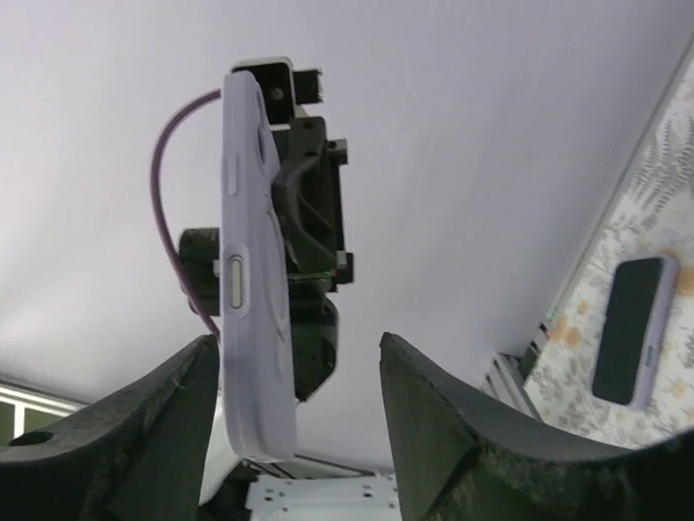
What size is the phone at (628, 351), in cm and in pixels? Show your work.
Actual size ≈ 14.4 cm
Edges: (617, 403), (649, 258)
Apparent size = √((649 − 617)² + (403 − 258)²) = 148 px
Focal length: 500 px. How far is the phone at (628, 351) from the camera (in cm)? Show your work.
Depth = focal length × actual size / apparent size = 500 × 14.4 / 148 = 48.6 cm
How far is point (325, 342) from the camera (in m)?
0.403
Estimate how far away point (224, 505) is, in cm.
51.9
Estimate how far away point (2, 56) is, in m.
0.666
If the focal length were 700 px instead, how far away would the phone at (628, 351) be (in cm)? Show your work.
Depth = focal length × actual size / apparent size = 700 × 14.4 / 148 = 68.1 cm
